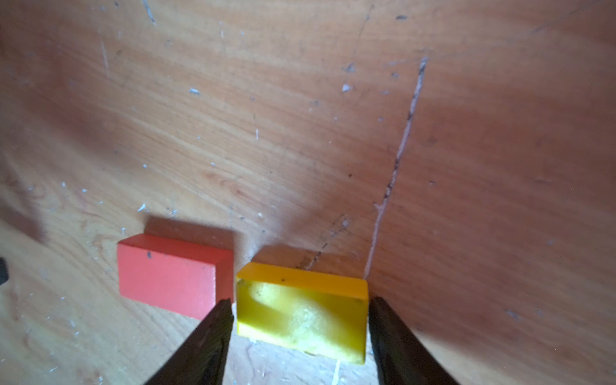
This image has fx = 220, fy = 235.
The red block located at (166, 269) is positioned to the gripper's left.
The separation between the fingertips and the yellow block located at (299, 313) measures 0.6cm.
